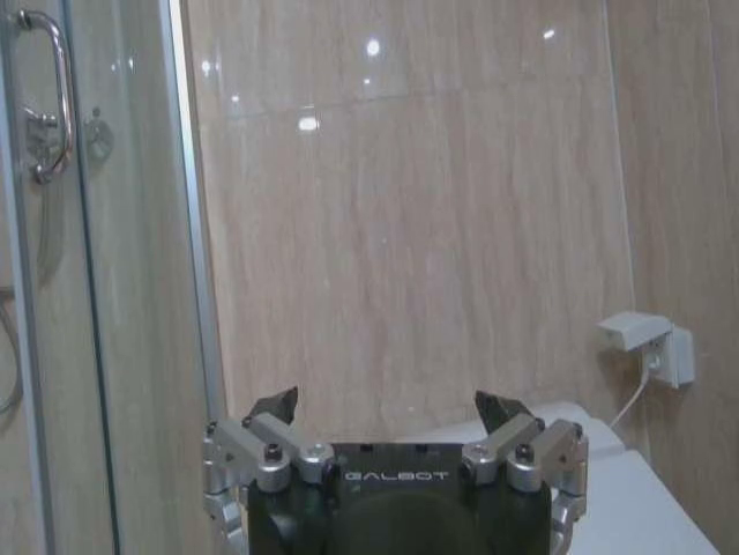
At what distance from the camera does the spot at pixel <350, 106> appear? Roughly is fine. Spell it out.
nine hundred twenty-three millimetres
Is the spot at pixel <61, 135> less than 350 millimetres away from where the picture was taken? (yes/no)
no
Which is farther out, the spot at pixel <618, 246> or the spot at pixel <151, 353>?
the spot at pixel <618, 246>
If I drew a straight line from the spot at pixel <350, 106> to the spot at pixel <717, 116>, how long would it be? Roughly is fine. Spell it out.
seven hundred sixty-eight millimetres
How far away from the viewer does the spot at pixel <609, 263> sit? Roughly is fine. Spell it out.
nine hundred seventy-eight millimetres
